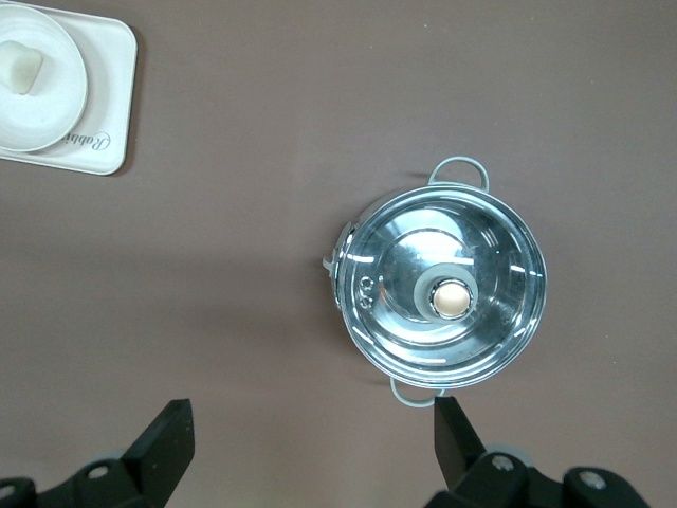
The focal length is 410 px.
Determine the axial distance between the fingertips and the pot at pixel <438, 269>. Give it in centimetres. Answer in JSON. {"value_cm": 28.6}
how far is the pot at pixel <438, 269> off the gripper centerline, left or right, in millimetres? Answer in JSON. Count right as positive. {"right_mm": 120}
